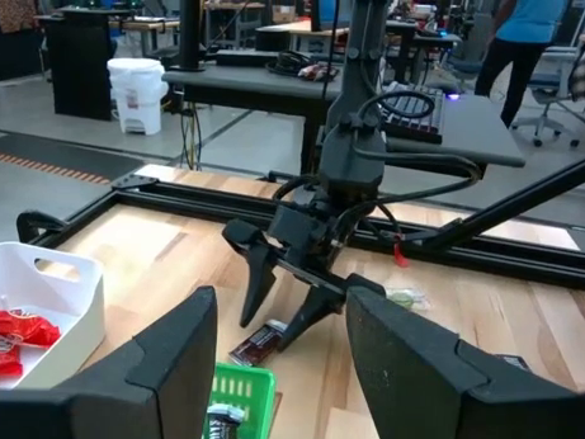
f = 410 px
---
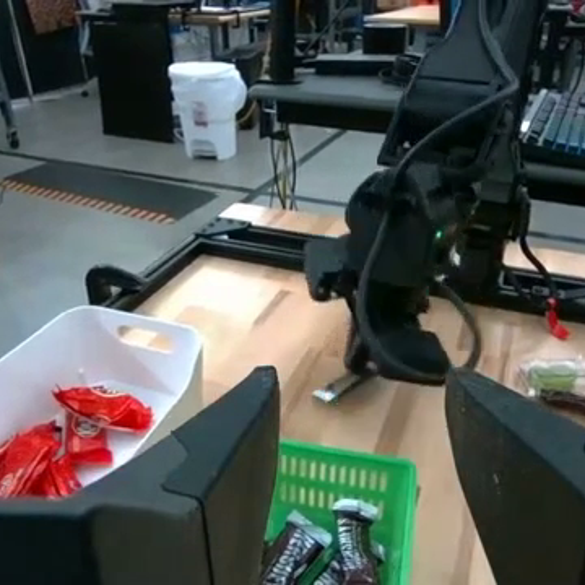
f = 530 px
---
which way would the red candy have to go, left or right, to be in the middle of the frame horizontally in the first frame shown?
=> right
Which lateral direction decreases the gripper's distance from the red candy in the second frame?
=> left
